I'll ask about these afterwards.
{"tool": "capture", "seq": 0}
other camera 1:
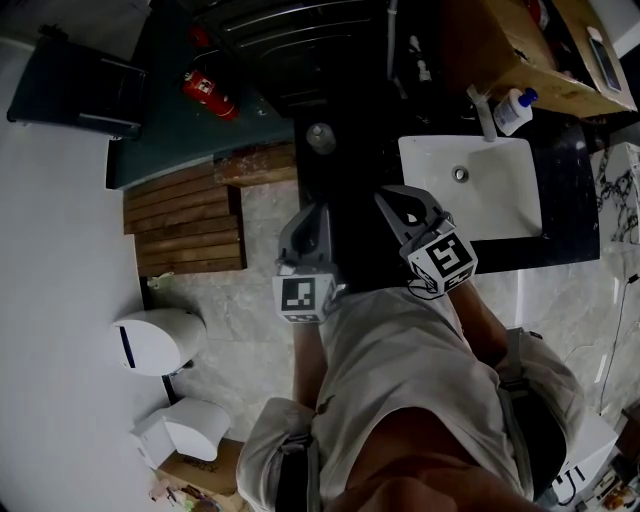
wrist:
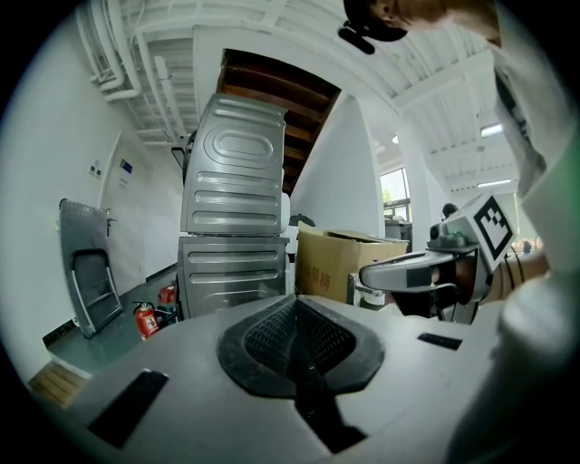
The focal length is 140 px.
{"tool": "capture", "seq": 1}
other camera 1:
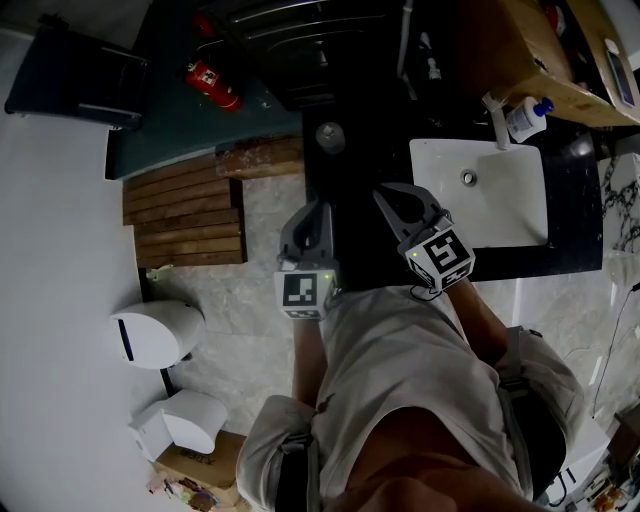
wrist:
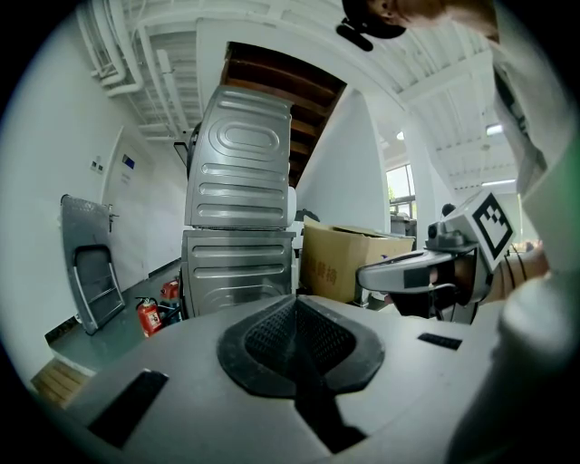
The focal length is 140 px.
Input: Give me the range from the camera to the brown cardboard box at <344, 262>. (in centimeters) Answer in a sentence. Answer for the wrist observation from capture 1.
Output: From where the picture was taken, the brown cardboard box at <344, 262> is about 60.4 centimeters away.
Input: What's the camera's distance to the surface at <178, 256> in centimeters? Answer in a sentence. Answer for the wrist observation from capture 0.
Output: The z-distance from the camera to the surface at <178, 256> is 47.3 centimeters.
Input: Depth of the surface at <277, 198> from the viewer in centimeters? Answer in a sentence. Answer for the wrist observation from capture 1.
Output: The surface at <277, 198> sits 64.5 centimeters from the camera.
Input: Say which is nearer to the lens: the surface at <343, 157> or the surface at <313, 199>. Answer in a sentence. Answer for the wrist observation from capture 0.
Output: Between the surface at <343, 157> and the surface at <313, 199>, the one closer to the camera is the surface at <343, 157>.
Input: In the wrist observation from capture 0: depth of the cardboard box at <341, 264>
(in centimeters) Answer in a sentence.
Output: The cardboard box at <341, 264> appears at a camera distance of 59.9 centimeters.
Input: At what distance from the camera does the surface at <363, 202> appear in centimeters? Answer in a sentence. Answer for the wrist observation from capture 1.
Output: From where the picture was taken, the surface at <363, 202> is about 112.2 centimeters away.
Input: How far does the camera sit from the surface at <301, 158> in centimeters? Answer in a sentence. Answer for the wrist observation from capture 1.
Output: From the lens, the surface at <301, 158> is about 180.2 centimeters away.
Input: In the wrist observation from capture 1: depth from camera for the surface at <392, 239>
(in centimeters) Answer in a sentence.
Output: Measured from the camera, the surface at <392, 239> is 58.4 centimeters away.
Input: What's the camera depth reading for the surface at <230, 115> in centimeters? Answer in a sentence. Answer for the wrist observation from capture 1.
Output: The surface at <230, 115> has a depth from the camera of 53.2 centimeters.
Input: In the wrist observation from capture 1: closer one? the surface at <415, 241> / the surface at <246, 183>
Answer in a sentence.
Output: In the comparison between the surface at <415, 241> and the surface at <246, 183>, the closer to the camera is the surface at <246, 183>.
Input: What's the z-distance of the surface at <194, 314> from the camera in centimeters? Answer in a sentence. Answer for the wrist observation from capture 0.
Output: The surface at <194, 314> sits 47.9 centimeters from the camera.
